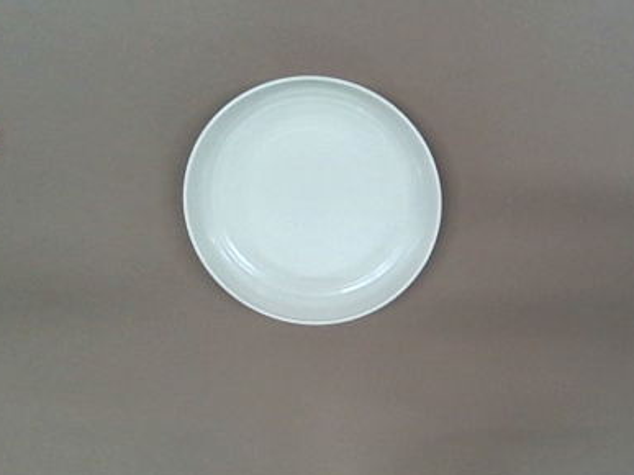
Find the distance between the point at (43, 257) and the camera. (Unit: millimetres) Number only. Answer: 553
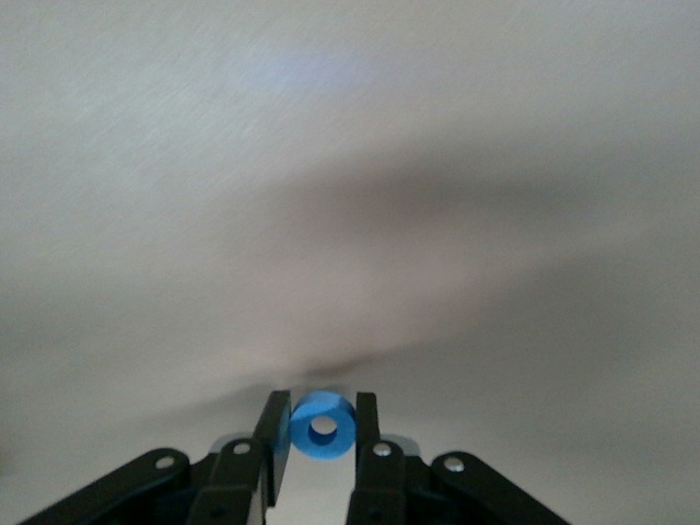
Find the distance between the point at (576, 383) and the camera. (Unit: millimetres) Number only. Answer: 172
